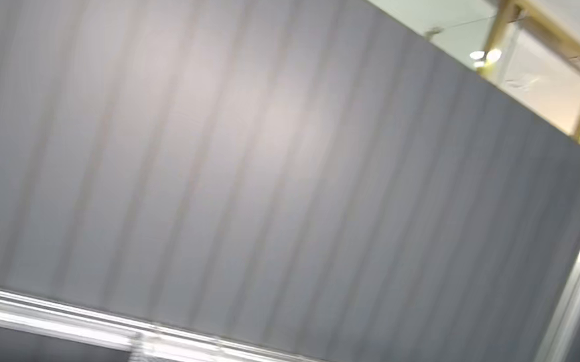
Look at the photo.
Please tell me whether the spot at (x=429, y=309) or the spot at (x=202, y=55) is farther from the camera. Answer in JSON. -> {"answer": "spot at (x=429, y=309)"}
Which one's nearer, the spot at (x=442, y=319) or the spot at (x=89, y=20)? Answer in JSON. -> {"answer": "spot at (x=89, y=20)"}
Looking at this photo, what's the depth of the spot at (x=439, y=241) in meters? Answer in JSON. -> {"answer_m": 0.724}
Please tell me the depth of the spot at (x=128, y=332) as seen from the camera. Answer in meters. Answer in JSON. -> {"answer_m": 0.525}
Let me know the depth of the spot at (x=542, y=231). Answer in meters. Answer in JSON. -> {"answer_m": 0.816}
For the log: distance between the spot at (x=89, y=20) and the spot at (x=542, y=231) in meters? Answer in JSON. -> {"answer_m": 0.782}
